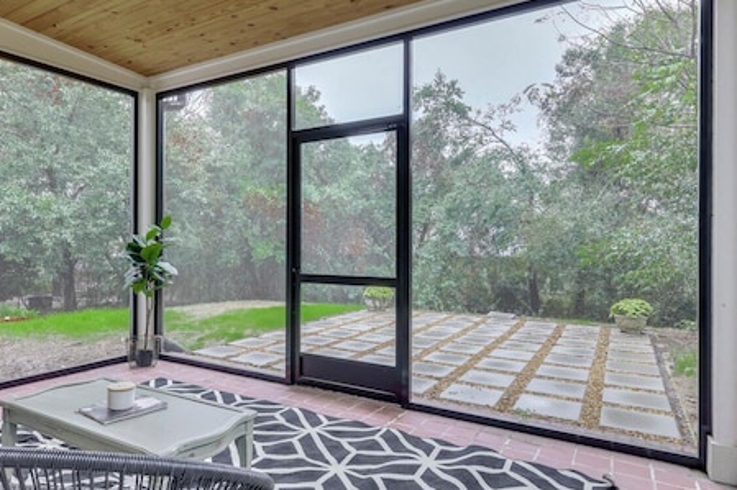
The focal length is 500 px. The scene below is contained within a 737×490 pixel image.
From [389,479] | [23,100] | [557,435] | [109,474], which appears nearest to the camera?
[109,474]

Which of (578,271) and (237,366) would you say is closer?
(578,271)

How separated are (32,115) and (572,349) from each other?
4549mm

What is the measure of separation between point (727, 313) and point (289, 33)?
3.42 m

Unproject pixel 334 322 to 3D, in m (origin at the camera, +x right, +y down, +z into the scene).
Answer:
(-0.29, 0.62, 3.94)

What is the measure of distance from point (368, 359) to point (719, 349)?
2119mm

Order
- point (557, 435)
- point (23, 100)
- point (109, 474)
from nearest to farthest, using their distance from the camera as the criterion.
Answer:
point (109, 474), point (557, 435), point (23, 100)

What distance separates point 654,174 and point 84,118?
4450 millimetres

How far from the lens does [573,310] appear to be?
3344mm

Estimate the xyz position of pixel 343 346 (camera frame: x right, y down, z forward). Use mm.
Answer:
(-204, 805, 3889)

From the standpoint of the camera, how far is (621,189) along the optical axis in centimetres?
314

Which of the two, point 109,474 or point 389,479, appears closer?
point 109,474

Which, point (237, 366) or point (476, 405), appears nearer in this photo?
point (476, 405)

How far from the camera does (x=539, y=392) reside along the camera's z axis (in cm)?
360

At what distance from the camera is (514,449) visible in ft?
9.35

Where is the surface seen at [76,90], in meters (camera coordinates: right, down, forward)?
(-2.60, -1.37, 4.24)

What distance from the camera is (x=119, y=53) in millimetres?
4256

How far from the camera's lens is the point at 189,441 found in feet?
5.68

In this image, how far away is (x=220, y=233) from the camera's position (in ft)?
14.7

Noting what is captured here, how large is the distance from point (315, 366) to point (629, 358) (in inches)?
86.8

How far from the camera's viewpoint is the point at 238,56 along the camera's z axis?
434 cm

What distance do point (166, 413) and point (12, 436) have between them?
76cm

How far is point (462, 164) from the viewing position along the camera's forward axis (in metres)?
3.64
